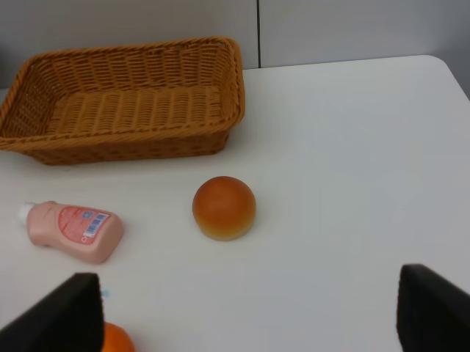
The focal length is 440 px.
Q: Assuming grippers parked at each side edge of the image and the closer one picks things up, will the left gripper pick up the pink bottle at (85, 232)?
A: Yes
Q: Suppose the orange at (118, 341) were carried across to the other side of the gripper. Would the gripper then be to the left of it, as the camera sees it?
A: Yes
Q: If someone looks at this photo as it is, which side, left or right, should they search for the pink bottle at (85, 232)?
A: Left
